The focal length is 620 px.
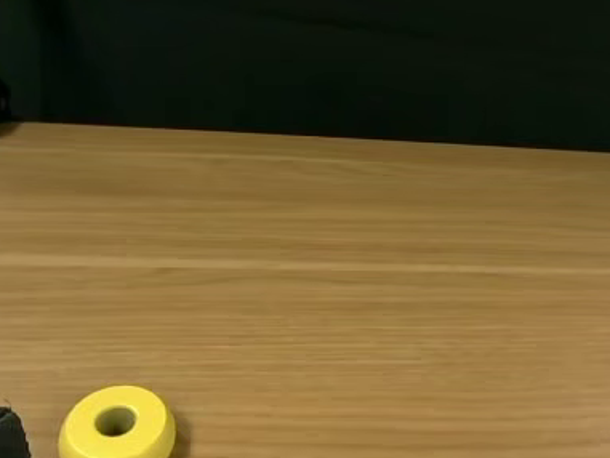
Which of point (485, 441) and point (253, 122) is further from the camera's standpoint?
point (253, 122)

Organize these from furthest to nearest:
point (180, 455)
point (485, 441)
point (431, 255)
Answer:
point (431, 255) > point (485, 441) > point (180, 455)

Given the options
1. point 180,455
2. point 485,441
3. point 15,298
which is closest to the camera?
point 180,455

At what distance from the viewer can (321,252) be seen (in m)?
0.444

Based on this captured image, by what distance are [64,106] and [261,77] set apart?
0.716 ft

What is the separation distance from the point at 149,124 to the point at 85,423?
0.476 meters

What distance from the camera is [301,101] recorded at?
2.271 ft

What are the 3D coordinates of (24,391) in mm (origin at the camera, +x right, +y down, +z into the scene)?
(-139, 81, 313)

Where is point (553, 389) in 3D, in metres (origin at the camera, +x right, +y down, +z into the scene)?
(0.138, 0.090, 0.343)

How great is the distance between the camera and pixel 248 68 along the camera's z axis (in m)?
0.672

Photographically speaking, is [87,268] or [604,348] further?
[87,268]

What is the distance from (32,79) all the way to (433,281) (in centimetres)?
49.1

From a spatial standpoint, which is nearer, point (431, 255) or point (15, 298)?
point (15, 298)

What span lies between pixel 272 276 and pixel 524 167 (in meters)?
0.319

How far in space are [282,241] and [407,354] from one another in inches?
5.38

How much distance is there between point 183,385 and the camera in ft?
1.067

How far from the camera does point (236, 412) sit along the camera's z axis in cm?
31.2

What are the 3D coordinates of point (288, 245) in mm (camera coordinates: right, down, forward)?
(-11, 12, 450)

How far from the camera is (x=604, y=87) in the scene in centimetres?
69.7

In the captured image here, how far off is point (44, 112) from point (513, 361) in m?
0.561

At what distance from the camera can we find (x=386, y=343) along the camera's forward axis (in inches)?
14.40

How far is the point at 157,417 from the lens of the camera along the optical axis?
0.913 ft

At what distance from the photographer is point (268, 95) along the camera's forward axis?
0.687 metres
